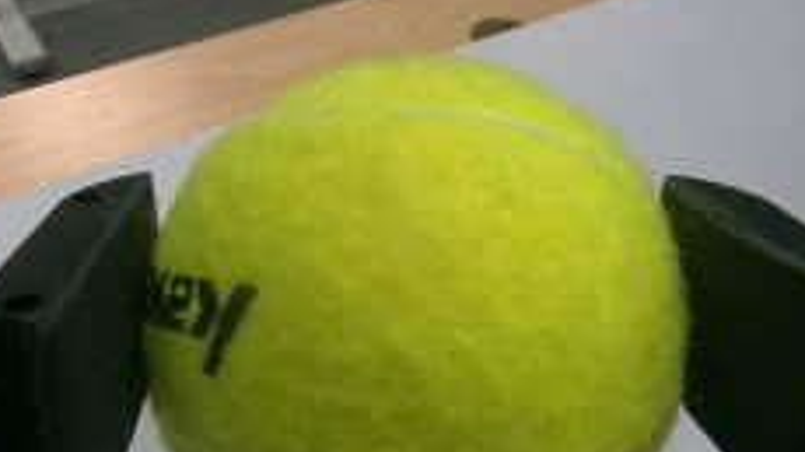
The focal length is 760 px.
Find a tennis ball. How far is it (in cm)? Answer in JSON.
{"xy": [414, 331], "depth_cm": 7.9}
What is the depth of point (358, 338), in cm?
8.0
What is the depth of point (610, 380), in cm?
8.3
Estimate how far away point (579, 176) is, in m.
0.087
